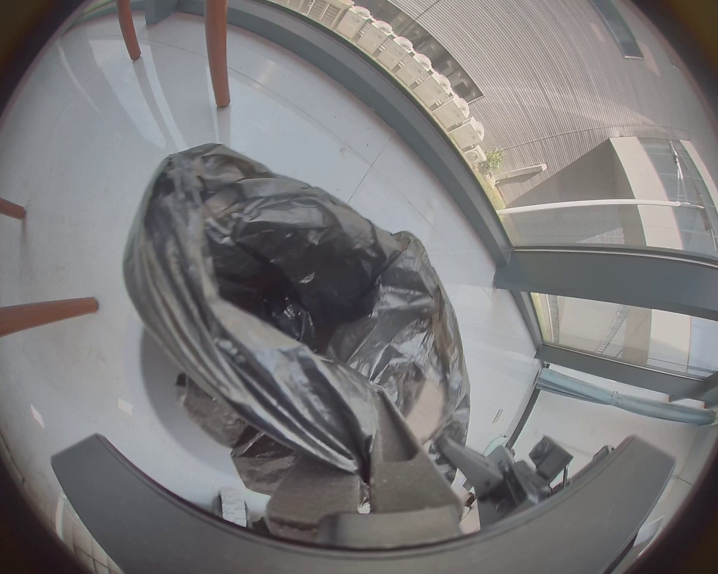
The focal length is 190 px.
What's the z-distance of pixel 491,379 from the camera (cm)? About 85.5 cm.
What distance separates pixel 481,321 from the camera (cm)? 68.7 cm or so.
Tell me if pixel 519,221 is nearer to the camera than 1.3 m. yes
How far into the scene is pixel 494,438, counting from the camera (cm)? The camera is 123.0 cm from pixel 494,438.
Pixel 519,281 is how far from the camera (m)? Roughly 0.607 m.
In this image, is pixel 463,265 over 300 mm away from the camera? yes
